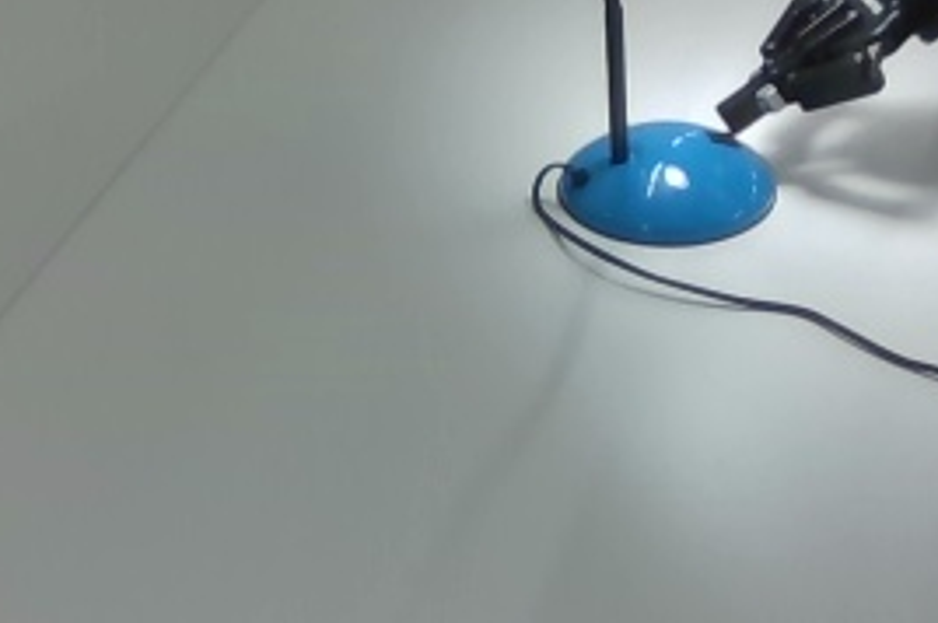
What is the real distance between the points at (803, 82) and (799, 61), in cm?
2.3
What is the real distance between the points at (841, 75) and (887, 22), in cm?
4.4
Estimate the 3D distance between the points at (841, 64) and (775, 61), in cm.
6.2
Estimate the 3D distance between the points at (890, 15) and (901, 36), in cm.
1.5
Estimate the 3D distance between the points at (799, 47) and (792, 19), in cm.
4.5
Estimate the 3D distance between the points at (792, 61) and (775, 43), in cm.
3.3
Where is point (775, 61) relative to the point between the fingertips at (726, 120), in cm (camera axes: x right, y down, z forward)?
2.9, -3.6, -1.5
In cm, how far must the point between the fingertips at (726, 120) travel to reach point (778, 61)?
5.0
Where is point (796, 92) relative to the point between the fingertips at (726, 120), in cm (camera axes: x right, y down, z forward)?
3.6, -1.2, -3.9
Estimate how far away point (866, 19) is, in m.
1.349
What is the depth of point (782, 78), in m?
1.371
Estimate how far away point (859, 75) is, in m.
1.326
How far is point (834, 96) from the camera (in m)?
1.347
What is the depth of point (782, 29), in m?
1.405
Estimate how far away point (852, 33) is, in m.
1.349
